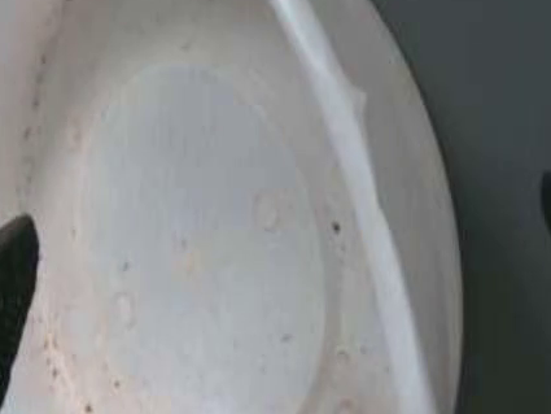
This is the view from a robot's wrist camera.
d(the surface at x=258, y=87, the surface at x=527, y=331): 10 cm
viewer distance to the surface at x=527, y=331: 18 cm
which farther the surface at x=156, y=27 vs the surface at x=75, y=297: the surface at x=75, y=297
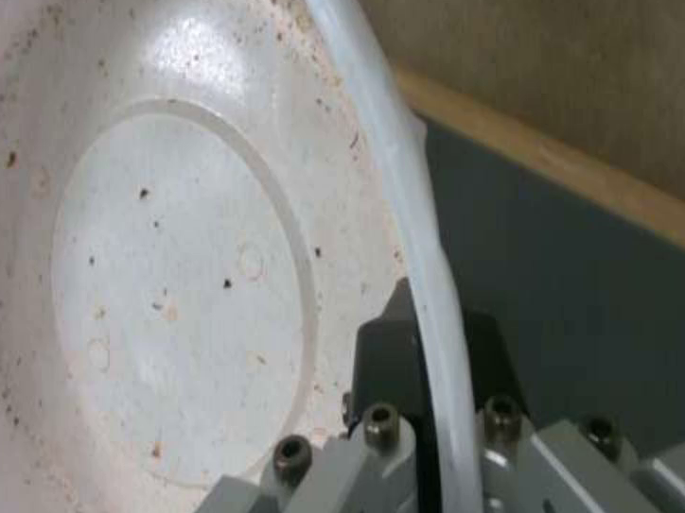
d(the surface at x=47, y=218, the surface at x=175, y=236): 5 cm
viewer distance to the surface at x=252, y=380: 17 cm
which farther the surface at x=508, y=43 vs the surface at x=70, y=333: the surface at x=508, y=43
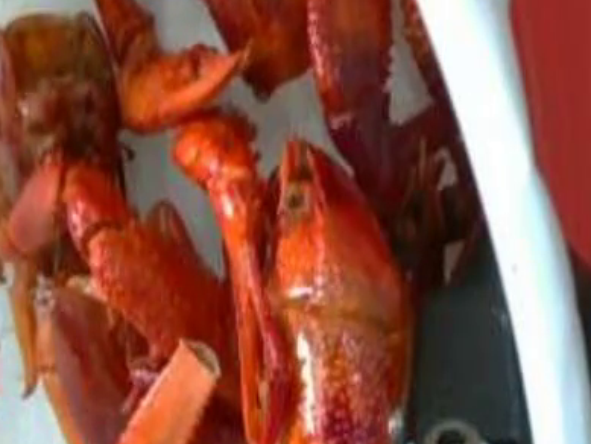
d(the surface at x=243, y=143, the surface at x=289, y=20): 2 cm
viewer distance to the surface at x=289, y=20: 15 cm
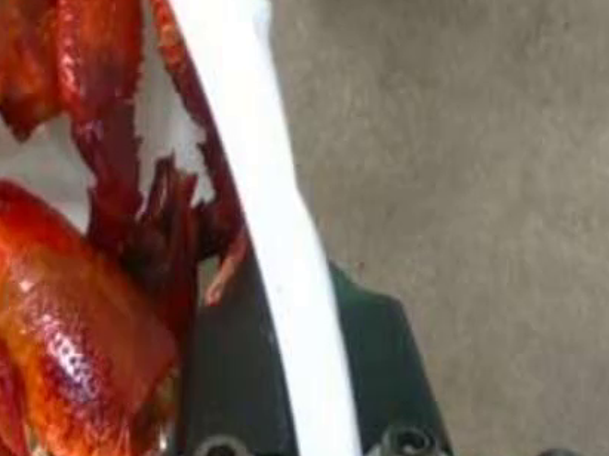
d(the surface at x=436, y=350, the surface at x=525, y=265): 11 cm
viewer distance to the surface at x=436, y=350: 77 cm
